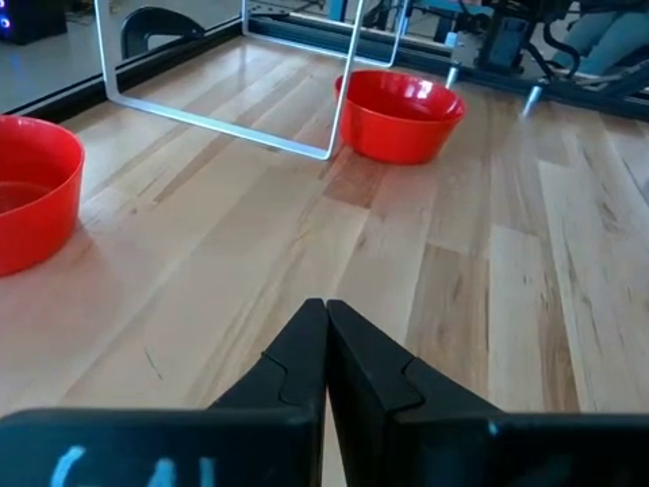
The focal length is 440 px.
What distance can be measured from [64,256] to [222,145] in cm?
16.5

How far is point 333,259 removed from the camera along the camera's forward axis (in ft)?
0.890

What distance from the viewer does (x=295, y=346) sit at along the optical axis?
0.077 metres

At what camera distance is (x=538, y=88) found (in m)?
0.564

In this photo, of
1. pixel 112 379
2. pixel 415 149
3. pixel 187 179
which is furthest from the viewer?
pixel 415 149

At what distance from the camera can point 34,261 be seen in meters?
0.224

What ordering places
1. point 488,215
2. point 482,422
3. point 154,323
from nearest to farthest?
point 482,422
point 154,323
point 488,215

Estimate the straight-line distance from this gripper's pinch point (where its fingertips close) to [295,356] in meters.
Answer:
0.037

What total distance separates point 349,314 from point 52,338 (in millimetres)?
166

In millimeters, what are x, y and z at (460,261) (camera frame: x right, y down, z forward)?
(87, 12, 290)

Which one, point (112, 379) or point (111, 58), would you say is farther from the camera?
point (111, 58)

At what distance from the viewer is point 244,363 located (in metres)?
0.203

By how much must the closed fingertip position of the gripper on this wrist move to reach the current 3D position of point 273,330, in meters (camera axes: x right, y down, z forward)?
(-0.028, 0.024, 0.111)

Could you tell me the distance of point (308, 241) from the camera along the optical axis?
0.280m

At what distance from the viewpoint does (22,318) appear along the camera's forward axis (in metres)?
0.199

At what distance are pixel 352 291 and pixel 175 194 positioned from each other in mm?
141

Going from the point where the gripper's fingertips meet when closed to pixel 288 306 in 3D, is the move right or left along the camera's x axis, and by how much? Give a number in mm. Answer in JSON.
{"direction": "left", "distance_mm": 21}

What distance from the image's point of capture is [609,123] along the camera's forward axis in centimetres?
55.0

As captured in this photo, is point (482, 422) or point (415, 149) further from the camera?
point (415, 149)

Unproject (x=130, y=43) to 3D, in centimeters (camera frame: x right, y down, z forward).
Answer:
(-23.0, -23.7, 50.4)

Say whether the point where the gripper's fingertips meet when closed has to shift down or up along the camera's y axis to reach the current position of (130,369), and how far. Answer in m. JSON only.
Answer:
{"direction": "down", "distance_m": 0.036}

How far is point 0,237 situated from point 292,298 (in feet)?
0.488

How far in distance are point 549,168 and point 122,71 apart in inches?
16.33

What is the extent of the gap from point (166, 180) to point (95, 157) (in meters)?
0.062

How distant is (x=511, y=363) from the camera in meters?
0.231

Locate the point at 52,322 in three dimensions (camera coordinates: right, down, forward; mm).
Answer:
(-131, 38, 200)

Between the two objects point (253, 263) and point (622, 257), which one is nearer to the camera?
point (253, 263)
